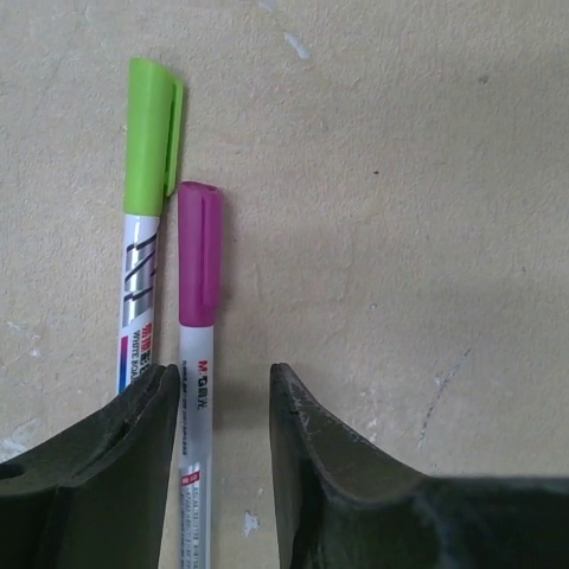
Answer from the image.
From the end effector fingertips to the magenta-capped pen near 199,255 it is 35mm.
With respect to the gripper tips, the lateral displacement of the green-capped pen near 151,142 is 20mm to the left.
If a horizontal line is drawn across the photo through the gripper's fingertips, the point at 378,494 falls below it.
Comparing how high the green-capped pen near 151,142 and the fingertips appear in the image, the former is higher.
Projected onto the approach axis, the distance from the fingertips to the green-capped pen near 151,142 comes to 43mm.
